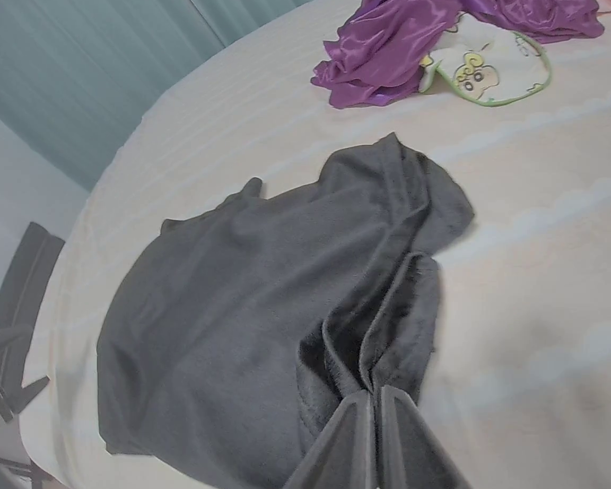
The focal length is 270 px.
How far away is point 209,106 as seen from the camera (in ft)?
1.810

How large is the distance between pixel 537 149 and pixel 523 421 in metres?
0.168

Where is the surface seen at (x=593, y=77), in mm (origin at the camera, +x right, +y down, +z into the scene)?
(243, -156, 135)

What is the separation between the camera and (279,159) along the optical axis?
0.280 metres

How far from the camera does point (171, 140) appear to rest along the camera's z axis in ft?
1.818

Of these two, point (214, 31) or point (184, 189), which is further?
point (214, 31)

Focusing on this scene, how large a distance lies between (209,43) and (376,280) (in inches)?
67.30

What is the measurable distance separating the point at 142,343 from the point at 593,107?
0.401m

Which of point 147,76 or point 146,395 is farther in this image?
point 147,76

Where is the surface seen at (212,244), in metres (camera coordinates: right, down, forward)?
(-0.069, 0.000, 0.206)

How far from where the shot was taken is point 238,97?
18.78 inches

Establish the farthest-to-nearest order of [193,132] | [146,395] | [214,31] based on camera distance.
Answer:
[214,31] → [193,132] → [146,395]

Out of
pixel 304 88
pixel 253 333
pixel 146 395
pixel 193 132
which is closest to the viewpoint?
pixel 253 333

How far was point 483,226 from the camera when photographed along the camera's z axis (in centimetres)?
13.5

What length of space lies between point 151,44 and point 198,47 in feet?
0.900

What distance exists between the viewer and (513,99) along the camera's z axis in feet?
0.544

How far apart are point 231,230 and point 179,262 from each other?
61 millimetres

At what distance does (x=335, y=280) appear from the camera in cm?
14.6

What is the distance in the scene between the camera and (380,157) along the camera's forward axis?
0.178 meters

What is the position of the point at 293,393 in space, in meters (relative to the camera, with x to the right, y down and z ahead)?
(-0.009, 0.075, 0.131)

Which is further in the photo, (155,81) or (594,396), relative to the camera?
(155,81)

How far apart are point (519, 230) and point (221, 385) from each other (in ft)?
0.636

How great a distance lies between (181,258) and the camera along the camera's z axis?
228mm
